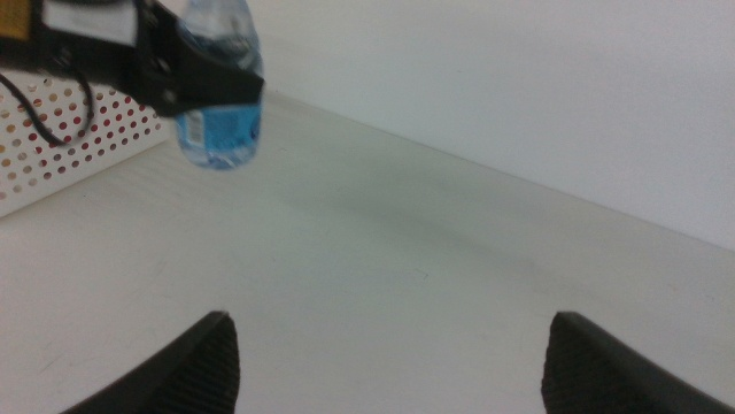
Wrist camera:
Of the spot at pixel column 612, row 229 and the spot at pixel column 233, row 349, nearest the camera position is the spot at pixel column 233, row 349.
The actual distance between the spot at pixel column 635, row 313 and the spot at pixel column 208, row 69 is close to 0.41 m.
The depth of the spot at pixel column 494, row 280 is 0.50 m.
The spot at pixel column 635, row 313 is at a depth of 0.47 m.
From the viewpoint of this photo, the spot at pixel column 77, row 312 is 0.46 m away.
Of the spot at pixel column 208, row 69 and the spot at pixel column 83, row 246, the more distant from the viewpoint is the spot at pixel column 83, row 246.
